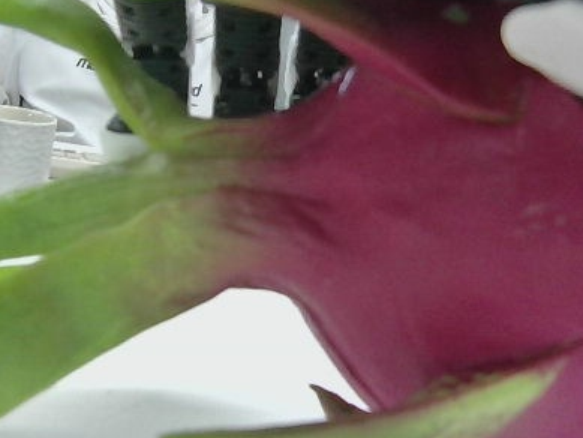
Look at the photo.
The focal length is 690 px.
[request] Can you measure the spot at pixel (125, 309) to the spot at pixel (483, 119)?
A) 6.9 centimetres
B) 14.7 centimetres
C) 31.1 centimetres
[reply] A
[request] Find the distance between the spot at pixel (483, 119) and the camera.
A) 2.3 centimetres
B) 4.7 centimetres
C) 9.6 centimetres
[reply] C
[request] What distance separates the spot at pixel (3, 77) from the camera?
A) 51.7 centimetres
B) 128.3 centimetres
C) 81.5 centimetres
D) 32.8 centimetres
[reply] B
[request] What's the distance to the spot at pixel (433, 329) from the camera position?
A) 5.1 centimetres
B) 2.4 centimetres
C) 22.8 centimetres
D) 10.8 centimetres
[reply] D
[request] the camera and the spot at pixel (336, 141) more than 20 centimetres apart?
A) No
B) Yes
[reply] A
